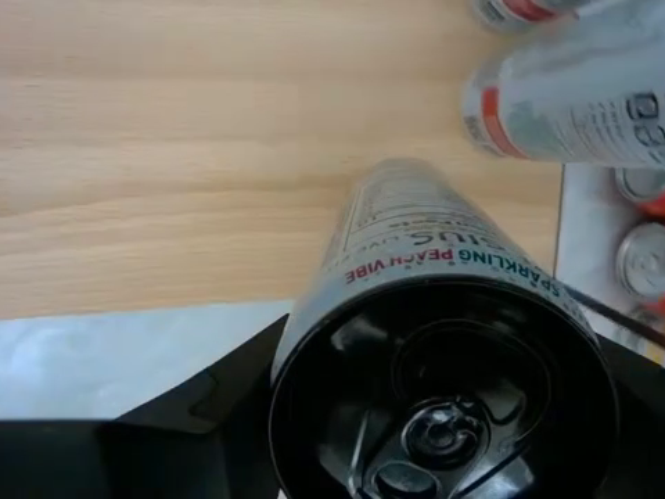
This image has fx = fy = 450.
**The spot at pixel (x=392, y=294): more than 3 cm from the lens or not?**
Yes.

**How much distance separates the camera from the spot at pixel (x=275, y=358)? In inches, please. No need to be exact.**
It's about 3 in away.

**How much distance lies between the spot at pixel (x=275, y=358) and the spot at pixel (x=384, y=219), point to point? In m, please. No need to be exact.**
About 0.04 m.

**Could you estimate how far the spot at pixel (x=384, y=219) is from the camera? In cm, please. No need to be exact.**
Somewhere near 10 cm.

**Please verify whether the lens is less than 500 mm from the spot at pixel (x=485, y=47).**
Yes.

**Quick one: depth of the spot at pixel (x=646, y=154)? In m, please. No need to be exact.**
It's 0.13 m away.

